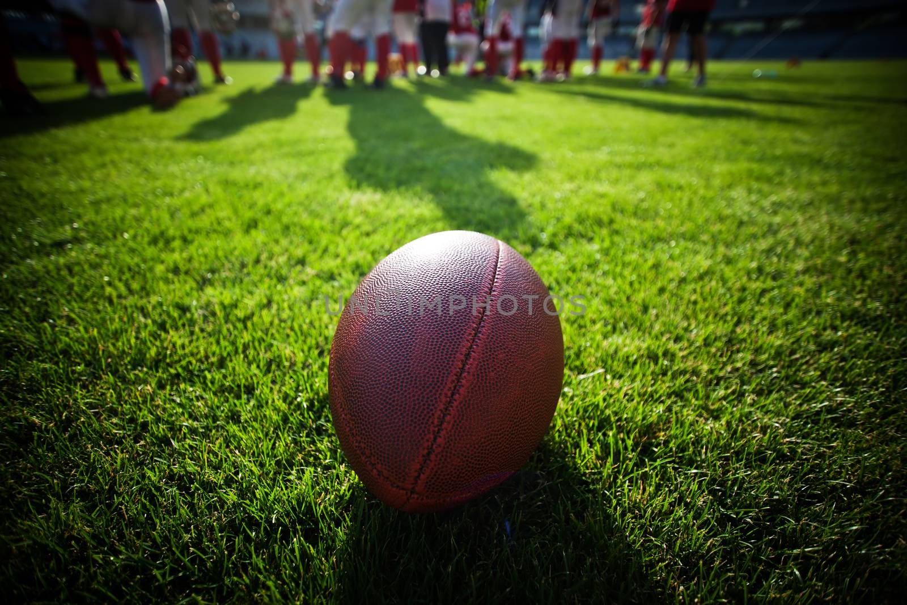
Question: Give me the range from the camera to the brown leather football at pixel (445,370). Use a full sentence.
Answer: The range from the camera to the brown leather football at pixel (445,370) is 31.9 cm.

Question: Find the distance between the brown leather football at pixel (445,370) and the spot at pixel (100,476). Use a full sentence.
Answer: The brown leather football at pixel (445,370) and the spot at pixel (100,476) sit about 27.2 cm from each other.

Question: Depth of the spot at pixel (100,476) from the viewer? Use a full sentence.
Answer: The camera sees the spot at pixel (100,476) at a depth of 33.8 cm.

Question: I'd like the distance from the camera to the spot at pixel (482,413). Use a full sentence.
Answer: The z-distance from the camera to the spot at pixel (482,413) is 31.9 cm.

